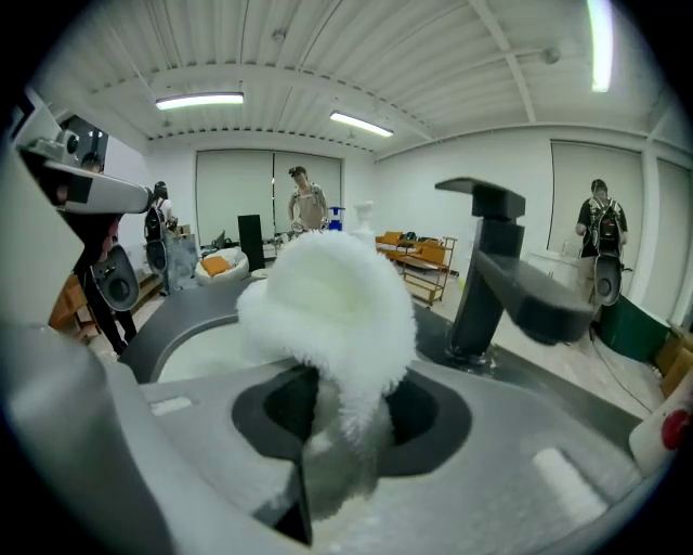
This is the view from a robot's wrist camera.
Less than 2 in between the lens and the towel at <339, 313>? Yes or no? No
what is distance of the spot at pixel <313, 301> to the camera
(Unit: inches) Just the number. 2.9
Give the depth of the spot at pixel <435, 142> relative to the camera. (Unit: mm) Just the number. 2680
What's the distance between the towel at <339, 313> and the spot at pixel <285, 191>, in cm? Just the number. 432.7
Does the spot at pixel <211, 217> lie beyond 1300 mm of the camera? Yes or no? Yes
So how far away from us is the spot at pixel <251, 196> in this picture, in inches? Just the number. 127.9
